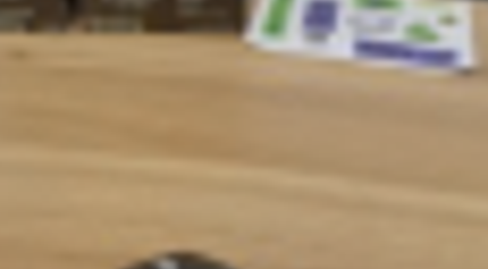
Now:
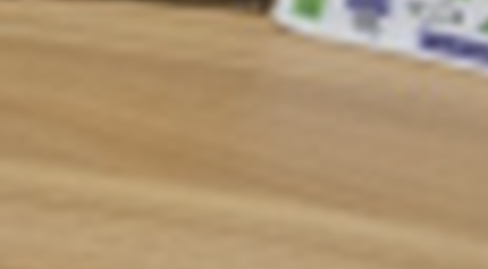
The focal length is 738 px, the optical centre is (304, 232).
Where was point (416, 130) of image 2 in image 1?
[342, 114]
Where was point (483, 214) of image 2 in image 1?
[381, 167]
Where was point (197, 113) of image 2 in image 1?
[191, 112]
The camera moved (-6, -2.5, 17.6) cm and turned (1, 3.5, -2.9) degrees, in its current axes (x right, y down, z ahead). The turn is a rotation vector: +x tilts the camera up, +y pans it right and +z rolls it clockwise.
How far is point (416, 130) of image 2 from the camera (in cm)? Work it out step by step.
Same point in image 1: (342, 114)
Lens distortion: small
Without the rotation = (342, 114) rotated by (-1, -3.5, 2.9) degrees = (302, 128)
Shift in x = 302 - 416 = -114 px
Pixels from centre = 302 - 304 = -2 px
Depth = (focal length * move right - pixels from centre * move ahead) / shift = (738 * (-6) - (-2) * 17.6) / (-114) = (-4428 - (-35.2)) / (-114) = -4392.8 / (-114) = 38.5 cm
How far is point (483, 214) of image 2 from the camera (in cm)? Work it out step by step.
Same point in image 1: (381, 167)
Lens distortion: small
Without the rotation = (381, 167) rotated by (-1, -3.5, 2.9) degrees = (338, 183)
Shift in x = 338 - 483 = -145 px
Pixels from centre = 338 - 304 = 34 px
Depth = (focal length * move right - pixels from centre * move ahead) / shift = (738 * (-6) - 34 * 17.6) / (-145) = (-4428 - 598.4) / (-145) = -5026.4 / (-145) = 34.7 cm
